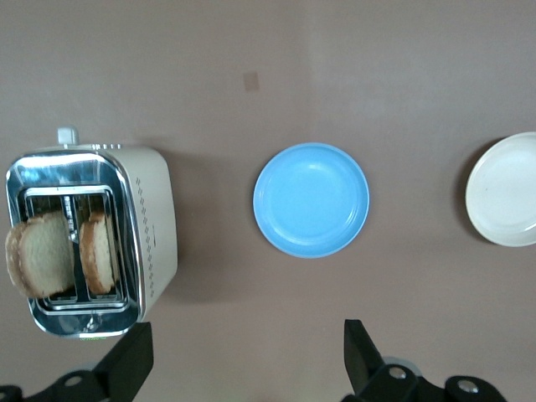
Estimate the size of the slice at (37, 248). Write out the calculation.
True size ~ 9.7 cm
Edges: (32, 218), (47, 296)
Size in pixels = sqrt((47 - 32)**2 + (296 - 218)**2) = 79 px
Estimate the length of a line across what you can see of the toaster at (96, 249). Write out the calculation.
True size ~ 24.8 cm
Edges: (82, 145), (109, 335)
Size in pixels = sqrt((109 - 82)**2 + (335 - 145)**2) = 192 px
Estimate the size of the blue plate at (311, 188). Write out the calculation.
True size ~ 19.9 cm
Edges: (253, 200), (368, 200)
Size in pixels = 368 - 253 = 115 px
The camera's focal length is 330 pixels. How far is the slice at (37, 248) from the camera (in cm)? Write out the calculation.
Distance = focal length * true size / size in pixels = 330 * 9.7 / 79 = 40.5 cm
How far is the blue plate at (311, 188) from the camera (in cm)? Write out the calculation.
Distance = focal length * true size / size in pixels = 330 * 19.9 / 115 = 57.1 cm
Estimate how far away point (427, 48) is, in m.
0.54
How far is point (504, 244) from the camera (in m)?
0.58
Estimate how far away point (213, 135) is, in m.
0.56
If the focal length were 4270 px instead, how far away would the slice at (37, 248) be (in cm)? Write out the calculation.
Distance = focal length * true size / size in pixels = 4270 * 9.7 / 79 = 524.3 cm
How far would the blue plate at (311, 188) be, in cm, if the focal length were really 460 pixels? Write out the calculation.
Distance = focal length * true size / size in pixels = 460 * 19.9 / 115 = 79.6 cm
